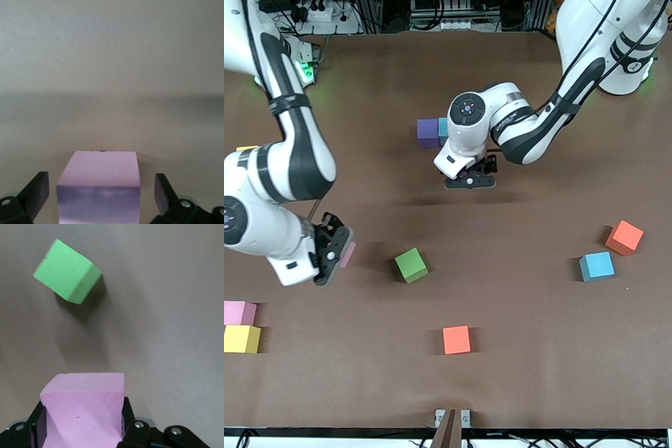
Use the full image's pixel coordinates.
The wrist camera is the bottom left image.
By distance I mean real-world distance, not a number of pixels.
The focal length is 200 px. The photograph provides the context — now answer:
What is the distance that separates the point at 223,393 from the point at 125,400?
0.210m

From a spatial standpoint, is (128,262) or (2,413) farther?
(2,413)

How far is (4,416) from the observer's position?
34.6 centimetres

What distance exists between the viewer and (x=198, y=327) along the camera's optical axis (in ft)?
0.964

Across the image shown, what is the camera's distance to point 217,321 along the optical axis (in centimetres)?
29.0

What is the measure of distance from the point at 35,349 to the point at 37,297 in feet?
0.288

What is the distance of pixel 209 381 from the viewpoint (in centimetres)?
29.6

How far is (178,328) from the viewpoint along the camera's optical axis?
29.8 centimetres

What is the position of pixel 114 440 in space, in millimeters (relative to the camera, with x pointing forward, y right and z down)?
(137, 1, 72)

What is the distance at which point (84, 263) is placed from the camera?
0.252 meters

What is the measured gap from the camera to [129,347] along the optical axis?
309mm

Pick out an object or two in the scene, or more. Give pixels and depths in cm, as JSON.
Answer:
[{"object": "pink block", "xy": [84, 415], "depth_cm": 13.6}, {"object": "green block", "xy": [67, 272], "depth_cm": 25.5}]

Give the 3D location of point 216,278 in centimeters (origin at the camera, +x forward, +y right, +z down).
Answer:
(28.7, 14.6, -8.0)

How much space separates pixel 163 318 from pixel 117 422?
198 millimetres

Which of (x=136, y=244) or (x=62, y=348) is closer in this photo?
(x=136, y=244)

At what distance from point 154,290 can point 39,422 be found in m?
0.240

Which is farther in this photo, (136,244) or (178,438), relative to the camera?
(136,244)

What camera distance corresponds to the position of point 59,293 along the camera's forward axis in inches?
10.17
